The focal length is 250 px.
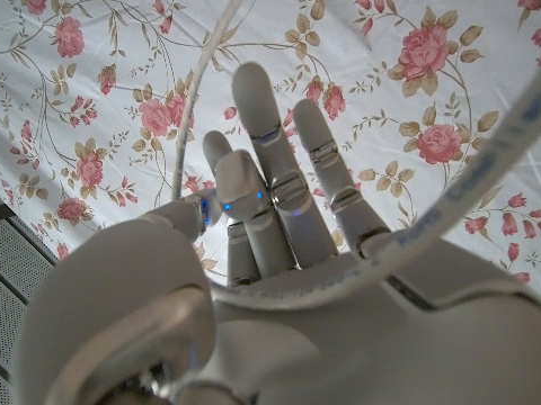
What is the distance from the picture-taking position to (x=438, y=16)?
327 mm

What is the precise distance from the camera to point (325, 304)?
0.062 m

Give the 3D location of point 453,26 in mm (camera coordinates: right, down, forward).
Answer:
(218, -195, 327)

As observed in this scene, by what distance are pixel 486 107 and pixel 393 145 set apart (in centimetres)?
10.8

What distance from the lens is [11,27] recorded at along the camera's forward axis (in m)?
0.433

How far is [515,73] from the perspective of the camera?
1.074 feet

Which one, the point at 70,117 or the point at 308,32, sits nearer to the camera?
the point at 308,32

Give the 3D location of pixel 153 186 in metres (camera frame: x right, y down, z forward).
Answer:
(-0.204, -0.026, 0.421)

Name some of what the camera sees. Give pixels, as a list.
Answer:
- white cable [436, 214]

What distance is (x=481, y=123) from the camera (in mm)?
339

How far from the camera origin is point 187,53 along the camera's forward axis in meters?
0.383

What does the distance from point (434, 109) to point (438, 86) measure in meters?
0.026

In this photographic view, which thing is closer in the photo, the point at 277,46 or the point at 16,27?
the point at 277,46

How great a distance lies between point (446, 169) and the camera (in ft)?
1.154

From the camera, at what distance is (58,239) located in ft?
1.571

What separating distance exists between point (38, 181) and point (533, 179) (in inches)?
31.28

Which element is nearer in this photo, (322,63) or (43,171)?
(322,63)

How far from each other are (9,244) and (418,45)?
1.571 m
